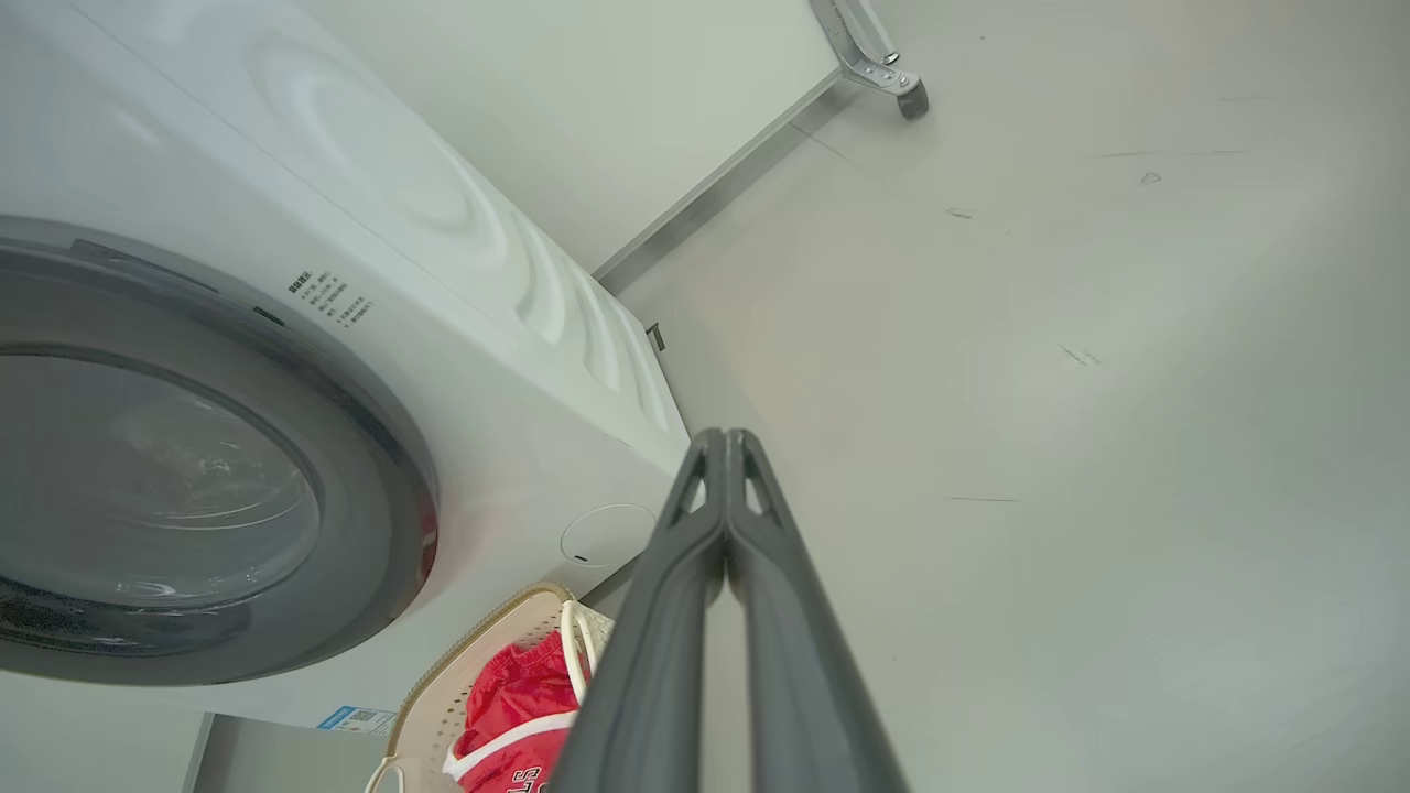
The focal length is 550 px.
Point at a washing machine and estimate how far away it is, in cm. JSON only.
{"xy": [345, 433], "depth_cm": 38.4}
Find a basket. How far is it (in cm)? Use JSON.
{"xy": [541, 609], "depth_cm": 55.4}
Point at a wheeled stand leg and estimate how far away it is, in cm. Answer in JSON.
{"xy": [854, 34], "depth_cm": 88.1}
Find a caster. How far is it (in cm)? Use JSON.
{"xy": [912, 102], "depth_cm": 81.5}
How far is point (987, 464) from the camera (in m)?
0.49
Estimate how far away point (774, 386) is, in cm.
70.0
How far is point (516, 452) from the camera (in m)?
0.49
